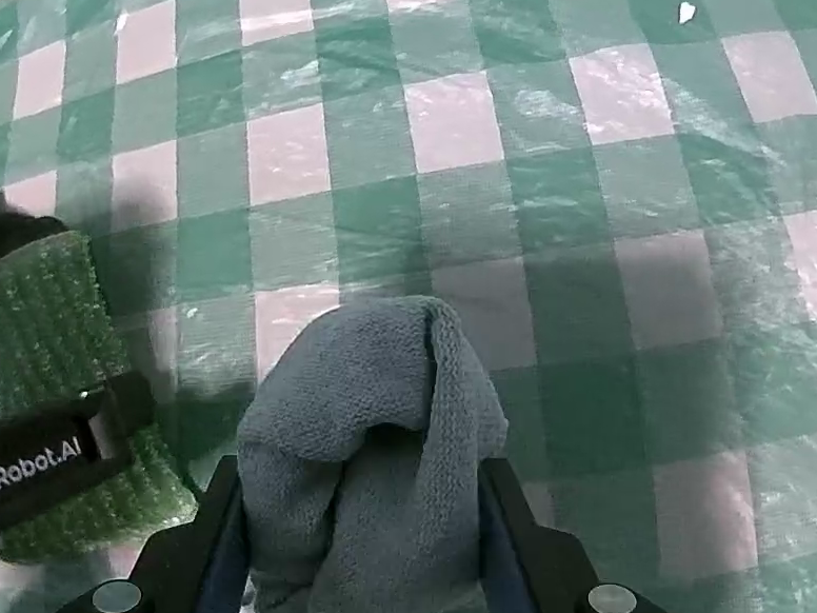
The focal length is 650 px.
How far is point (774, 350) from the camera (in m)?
0.168
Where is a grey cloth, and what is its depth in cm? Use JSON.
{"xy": [362, 440], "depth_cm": 11.1}
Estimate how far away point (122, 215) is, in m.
0.240
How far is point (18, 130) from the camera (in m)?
0.262
